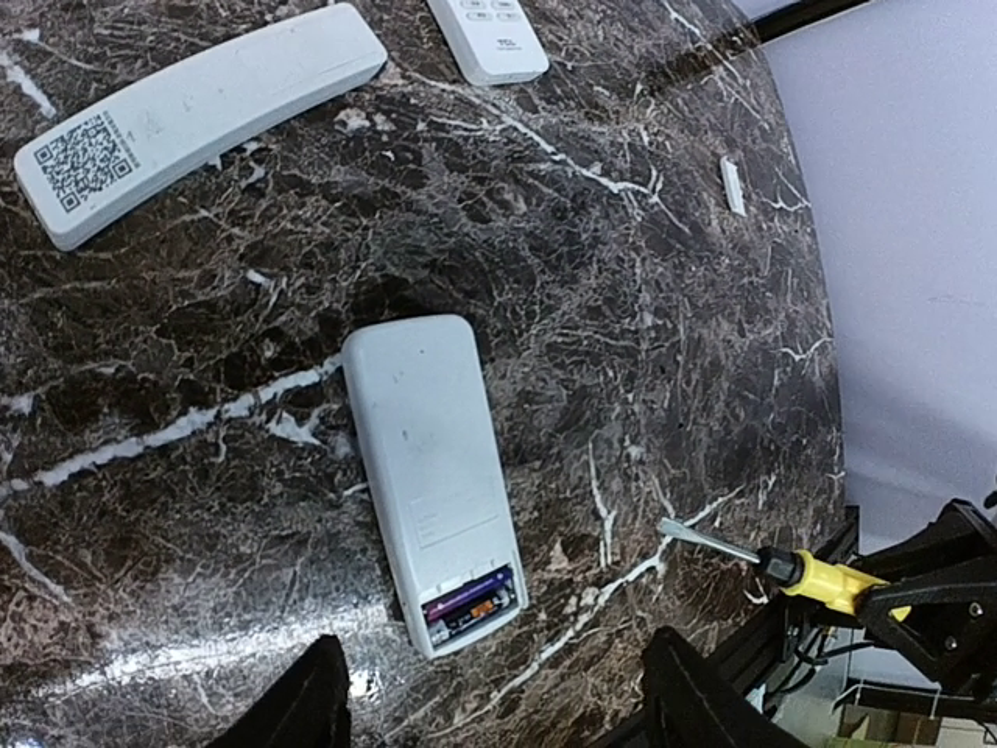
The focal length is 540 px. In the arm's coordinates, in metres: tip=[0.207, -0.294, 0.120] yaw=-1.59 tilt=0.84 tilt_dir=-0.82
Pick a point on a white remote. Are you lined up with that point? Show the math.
White remote: at (102, 162)
Spot straight below the gripper: (305, 560)
Offset right in the image ≈ -0.082 m
Offset up in the image ≈ 0.125 m
Image right, in the arm's axes = (cos(yaw), sin(yaw)) = (cos(-1.59), sin(-1.59)) = (-0.019, -1.000)
Image up, in the arm's axes = (-sin(yaw), cos(yaw)) = (1.000, -0.019)
Move = offset right × image right + offset up × image up = -0.082 × (-0.019, -1.000) + 0.125 × (1.000, -0.019) = (0.127, 0.080) m
New position = tip + move = (0.207, -0.294) + (0.127, 0.080) = (0.334, -0.214) m
Length of the move = √(0.127² + 0.080²) = 0.150 m
Lined up (within 0.02 m)? 0.150 ≥ 0.02, so no
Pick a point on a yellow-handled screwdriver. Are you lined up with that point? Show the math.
Yellow-handled screwdriver: at (835, 585)
Spot straight below the gripper: (305, 560)
Offset right in the image ≈ 0.163 m
Offset up in the image ≈ -0.023 m
Image right, in the arm's axes = (cos(yaw), sin(yaw)) = (cos(-1.59), sin(-1.59)) = (-0.019, -1.000)
Image up, in the arm's axes = (-sin(yaw), cos(yaw)) = (1.000, -0.019)
Move = offset right × image right + offset up × image up = 0.163 × (-0.019, -1.000) + (-0.023) × (1.000, -0.019) = (-0.026, -0.163) m
New position = tip + move = (0.207, -0.294) + (-0.026, -0.163) = (0.181, -0.457) m
Length of the move = √((-0.026)² + (-0.163)²) = 0.165 m
Lined up (within 0.02 m)? 0.165 ≥ 0.02, so no
